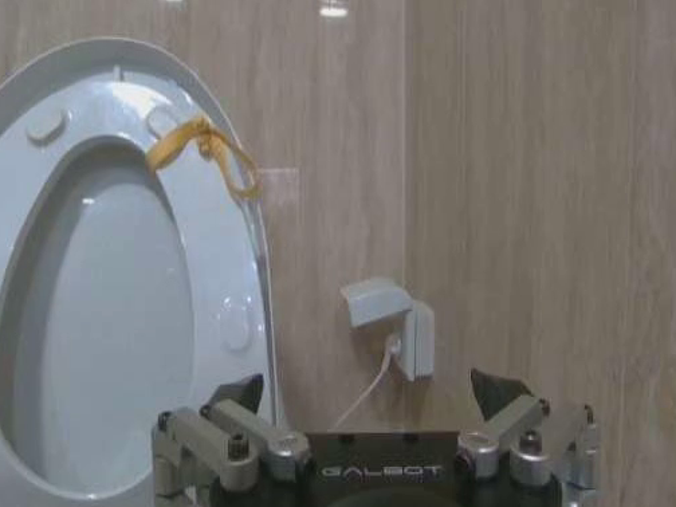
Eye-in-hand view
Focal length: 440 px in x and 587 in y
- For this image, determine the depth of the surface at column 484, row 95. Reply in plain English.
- The depth is 55.5cm.
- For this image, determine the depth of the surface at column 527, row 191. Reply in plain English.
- The depth is 46.8cm.
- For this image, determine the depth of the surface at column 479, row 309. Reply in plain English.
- The depth is 57.6cm.
